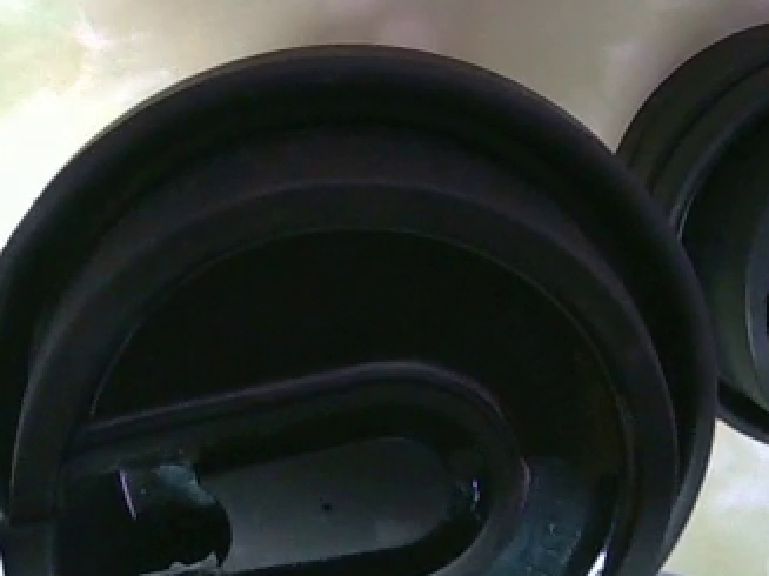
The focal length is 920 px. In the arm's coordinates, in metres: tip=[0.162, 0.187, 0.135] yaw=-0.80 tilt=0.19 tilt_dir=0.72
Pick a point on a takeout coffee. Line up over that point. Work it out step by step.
Takeout coffee: pixel (332, 374)
Where the gripper would land: (380, 505)
Error right in the image: about -0.004 m
Error up in the image: about 0.015 m
Image right, in the arm's axes = (cos(yaw), sin(yaw)) = (cos(-0.80), sin(-0.80)) = (0.697, -0.717)
Image up, in the arm's axes = (-sin(yaw), cos(yaw)) = (0.717, 0.697)
Move = error right * image right + error up * image up = -0.004 * (0.697, -0.717) + 0.015 * (0.717, 0.697) = (0.008, 0.013) m
Target = tip + move = (0.162, 0.187) + (0.008, 0.013) = (0.170, 0.200) m
Length of the move = sqrt(0.008^2 + 0.013^2) = 0.015 m
Lined up already (within 0.02 m)? 0.015 < 0.02, so yes
